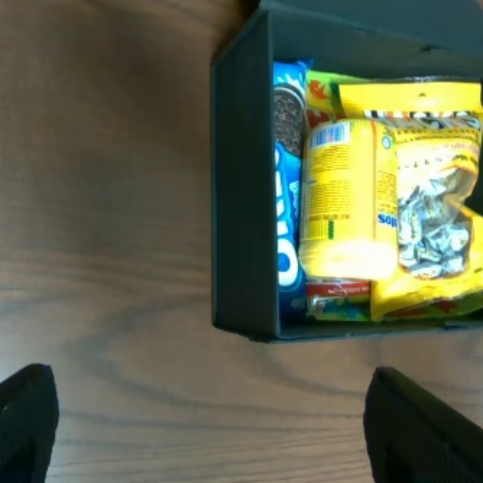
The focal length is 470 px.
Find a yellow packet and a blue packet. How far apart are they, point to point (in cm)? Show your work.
Yellow packet: pixel (459, 259), depth ≈ 31.0 cm
Blue packet: pixel (288, 104), depth ≈ 29.5 cm
Offset across the image ≈ 15.2 cm
Depth offset = 31.0 - 29.5 = 1.5 cm
Straight-line distance = √(offset across the image² + depth offset²) = √(15.2² + 1.5²) = 15.3 cm
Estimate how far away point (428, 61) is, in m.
0.318
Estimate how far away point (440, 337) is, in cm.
37.6
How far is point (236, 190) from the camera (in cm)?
28.8
